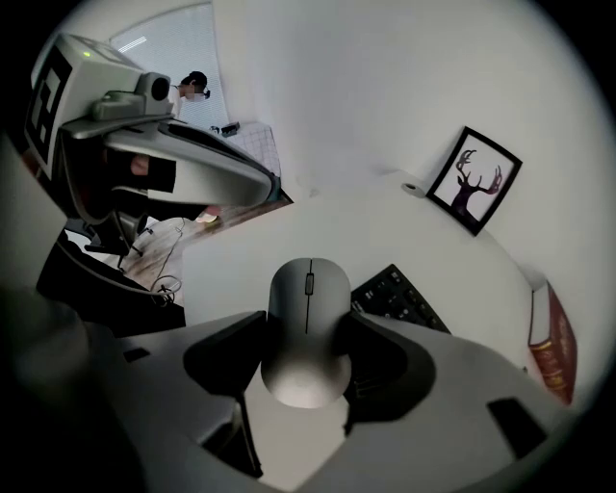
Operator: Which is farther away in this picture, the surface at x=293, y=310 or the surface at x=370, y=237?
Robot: The surface at x=370, y=237, it's more distant.
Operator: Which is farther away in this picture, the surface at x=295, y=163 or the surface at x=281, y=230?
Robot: The surface at x=295, y=163, it's more distant.
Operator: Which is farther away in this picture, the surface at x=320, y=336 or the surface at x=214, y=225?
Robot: The surface at x=214, y=225, it's more distant.
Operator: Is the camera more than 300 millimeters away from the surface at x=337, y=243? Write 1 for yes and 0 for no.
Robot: 0
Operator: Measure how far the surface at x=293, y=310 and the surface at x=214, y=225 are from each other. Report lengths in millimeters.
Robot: The distance is about 1685 millimeters.
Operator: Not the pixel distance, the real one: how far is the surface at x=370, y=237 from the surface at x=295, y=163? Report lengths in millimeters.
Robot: Roughly 1028 millimeters in a straight line.
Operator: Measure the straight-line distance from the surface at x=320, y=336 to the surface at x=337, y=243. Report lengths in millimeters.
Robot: Around 148 millimeters, point to point.
